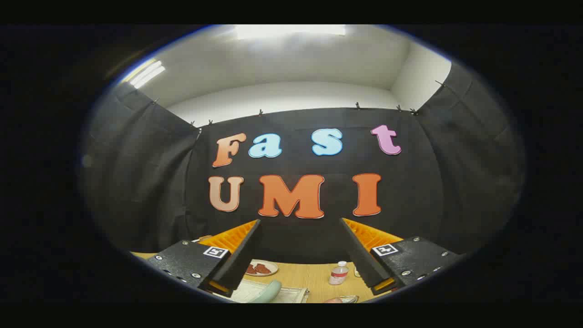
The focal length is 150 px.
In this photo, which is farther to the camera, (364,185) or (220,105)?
(220,105)

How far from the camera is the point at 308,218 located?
0.67m

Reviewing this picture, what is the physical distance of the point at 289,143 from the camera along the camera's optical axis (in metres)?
0.81

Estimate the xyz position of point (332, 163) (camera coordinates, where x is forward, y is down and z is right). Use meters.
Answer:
(0.730, -0.036, 0.183)

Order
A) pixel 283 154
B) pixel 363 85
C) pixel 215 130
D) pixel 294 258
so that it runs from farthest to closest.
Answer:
pixel 363 85, pixel 215 130, pixel 283 154, pixel 294 258

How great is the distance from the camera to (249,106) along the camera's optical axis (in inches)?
54.02

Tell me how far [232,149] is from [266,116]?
32.9 cm

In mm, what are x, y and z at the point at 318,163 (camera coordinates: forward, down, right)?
(744, -36, 113)

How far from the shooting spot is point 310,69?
1.29m

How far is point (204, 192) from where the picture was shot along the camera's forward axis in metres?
0.85

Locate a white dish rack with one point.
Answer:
[245,290]

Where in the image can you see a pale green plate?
(269,292)

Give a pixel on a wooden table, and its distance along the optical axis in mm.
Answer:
(310, 278), 527 mm

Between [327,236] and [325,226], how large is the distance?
0.181ft

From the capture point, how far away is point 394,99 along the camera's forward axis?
1273 mm

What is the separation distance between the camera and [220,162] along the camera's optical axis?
2.869 ft

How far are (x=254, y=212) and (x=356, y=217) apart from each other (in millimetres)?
510

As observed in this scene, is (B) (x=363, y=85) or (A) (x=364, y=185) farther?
(B) (x=363, y=85)

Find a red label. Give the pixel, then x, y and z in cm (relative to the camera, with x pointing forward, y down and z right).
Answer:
(339,273), at (41.3, 44.5, 16.3)

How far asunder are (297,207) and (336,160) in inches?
12.97

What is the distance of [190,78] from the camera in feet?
3.82
